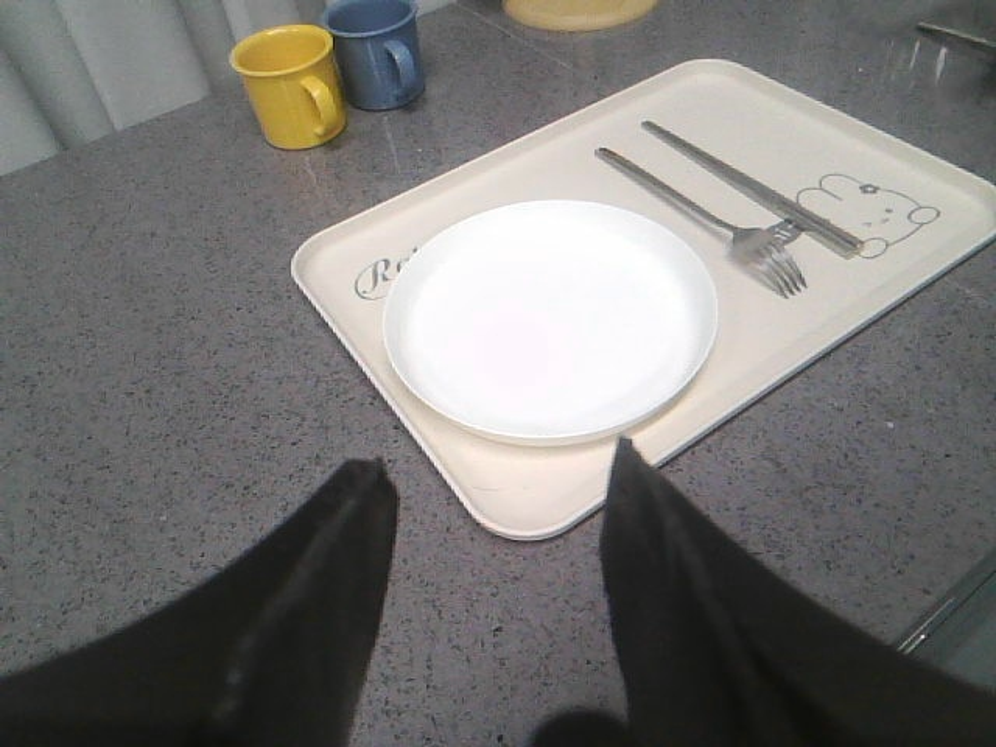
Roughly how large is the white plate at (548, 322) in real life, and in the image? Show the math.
Real size ≈ 18.1 cm
Edge pixels: (385, 322), (716, 322)
Size in the image = 716 - 385 = 331 px
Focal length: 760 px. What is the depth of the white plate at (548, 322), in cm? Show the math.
Distance = focal length · real size / size in the image = 760 · 18.1 / 331 = 41.6 cm
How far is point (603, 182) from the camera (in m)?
0.52
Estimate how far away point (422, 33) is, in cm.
71.3
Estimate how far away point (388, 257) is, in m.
0.49
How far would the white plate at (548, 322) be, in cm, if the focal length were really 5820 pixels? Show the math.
Distance = focal length · real size / size in the image = 5820 · 18.1 / 331 = 318.3 cm
